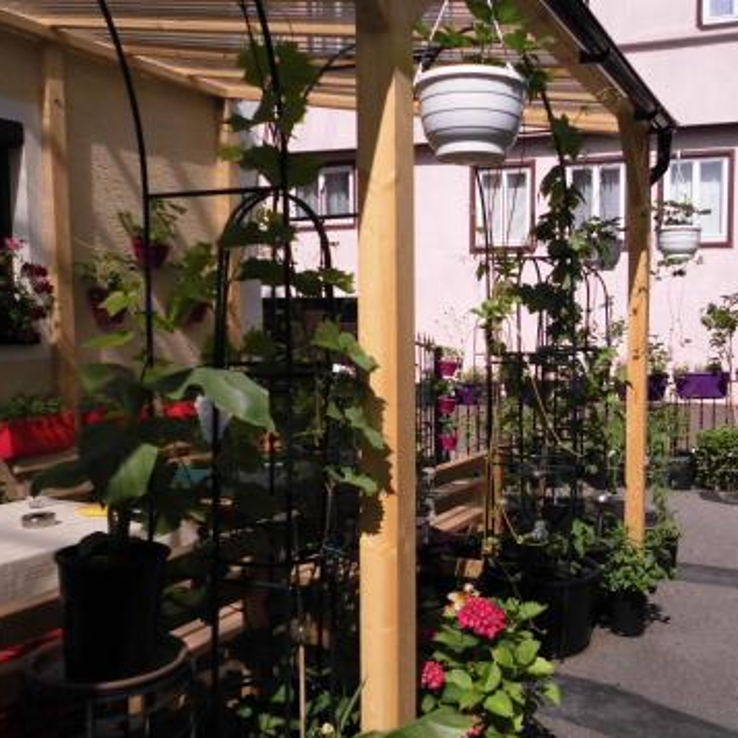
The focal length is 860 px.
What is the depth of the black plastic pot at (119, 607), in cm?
203.7
